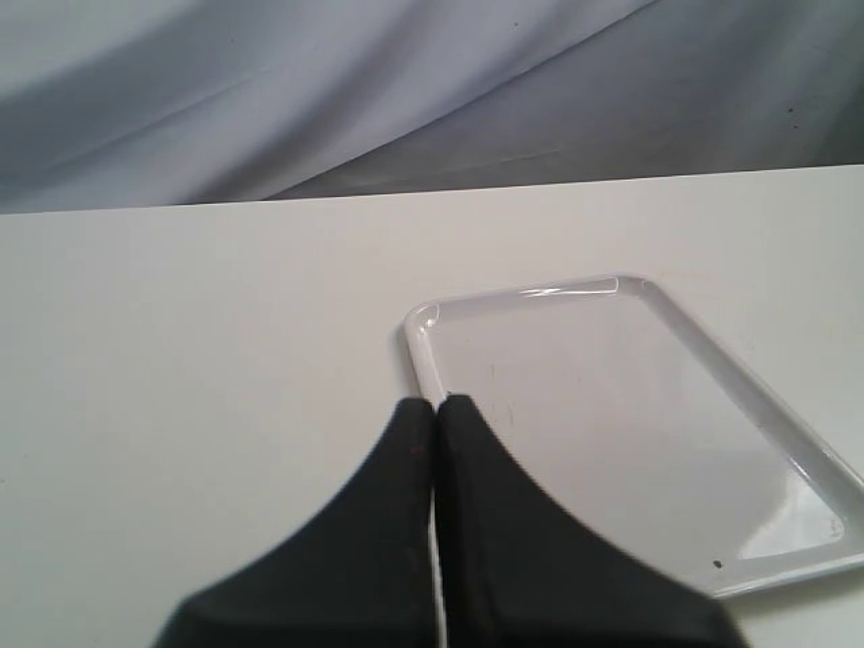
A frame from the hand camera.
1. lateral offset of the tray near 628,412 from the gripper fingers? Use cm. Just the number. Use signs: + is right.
11.3
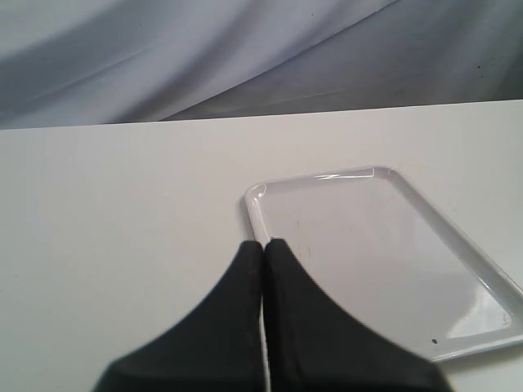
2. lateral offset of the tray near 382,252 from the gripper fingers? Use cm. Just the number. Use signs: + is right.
11.3
